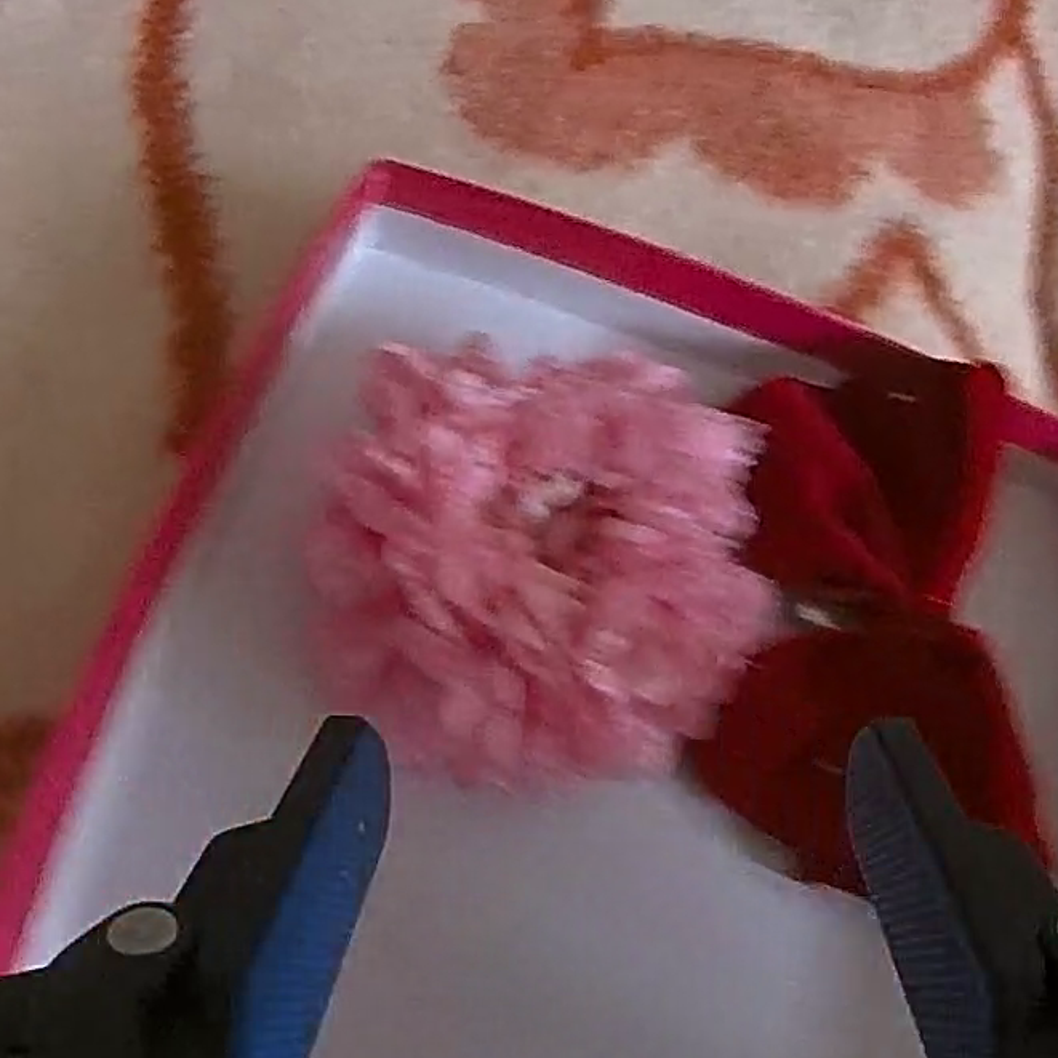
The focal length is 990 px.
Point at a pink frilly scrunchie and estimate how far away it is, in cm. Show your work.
Position in the image: (537, 604)
Opposite edges: (525, 362), (556, 790)
Size in the image = √((556 − 525)² + (790 − 362)²) = 429 px
True size ≈ 7.7 cm
Distance = focal length × true size ÷ size in the image = 990 × 7.7 ÷ 429 = 17.8 cm
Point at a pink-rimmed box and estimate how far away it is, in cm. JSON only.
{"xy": [152, 588], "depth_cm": 16.0}
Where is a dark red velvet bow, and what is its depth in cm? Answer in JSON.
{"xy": [873, 652], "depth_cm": 20.1}
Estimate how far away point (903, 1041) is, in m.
0.17
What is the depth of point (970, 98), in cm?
32.8
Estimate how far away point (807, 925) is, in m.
0.18
